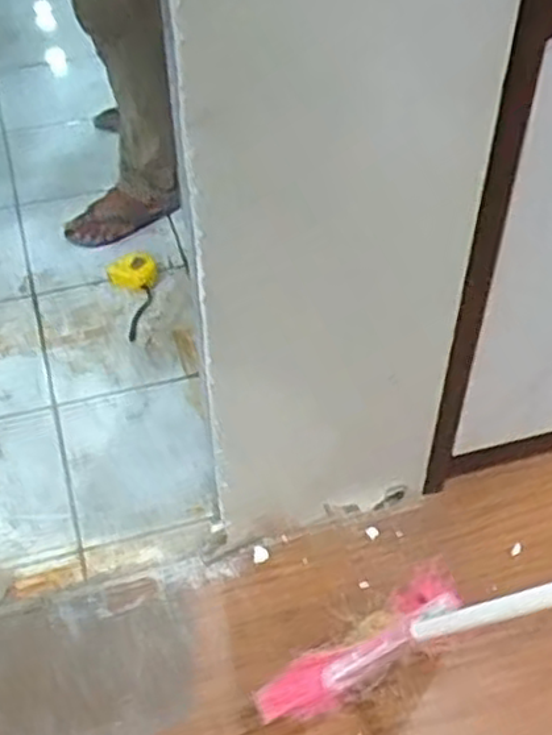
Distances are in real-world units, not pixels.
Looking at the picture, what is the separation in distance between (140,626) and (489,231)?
0.68 metres

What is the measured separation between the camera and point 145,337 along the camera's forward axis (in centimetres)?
155.3

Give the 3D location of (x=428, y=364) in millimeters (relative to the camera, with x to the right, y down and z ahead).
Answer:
(194, -3, 1090)

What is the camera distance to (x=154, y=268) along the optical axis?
166.4 cm

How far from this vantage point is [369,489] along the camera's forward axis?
122.8cm

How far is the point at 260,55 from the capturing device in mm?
711

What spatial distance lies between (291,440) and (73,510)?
420mm

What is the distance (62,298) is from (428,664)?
961mm

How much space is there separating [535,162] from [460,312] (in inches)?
8.05

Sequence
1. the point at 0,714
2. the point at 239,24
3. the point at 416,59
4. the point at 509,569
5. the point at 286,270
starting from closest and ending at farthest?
1. the point at 239,24
2. the point at 416,59
3. the point at 286,270
4. the point at 0,714
5. the point at 509,569

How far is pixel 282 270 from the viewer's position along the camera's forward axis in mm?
897

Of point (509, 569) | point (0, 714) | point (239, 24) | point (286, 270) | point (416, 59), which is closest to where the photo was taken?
point (239, 24)

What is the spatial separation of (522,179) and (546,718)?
66.9 cm

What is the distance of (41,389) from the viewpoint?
147.3 centimetres

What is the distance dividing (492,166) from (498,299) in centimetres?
20.5

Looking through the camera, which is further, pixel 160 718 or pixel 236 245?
pixel 160 718

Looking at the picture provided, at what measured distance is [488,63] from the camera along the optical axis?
799mm

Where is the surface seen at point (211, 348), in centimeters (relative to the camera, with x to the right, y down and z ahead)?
(-7.0, -1.9, 93.0)

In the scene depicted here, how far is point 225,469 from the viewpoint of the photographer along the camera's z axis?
41.67 inches

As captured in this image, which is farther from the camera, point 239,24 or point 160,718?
point 160,718

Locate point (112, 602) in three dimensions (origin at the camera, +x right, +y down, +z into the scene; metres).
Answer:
(-0.229, 0.331, 1.182)

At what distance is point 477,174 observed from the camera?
35.60 inches
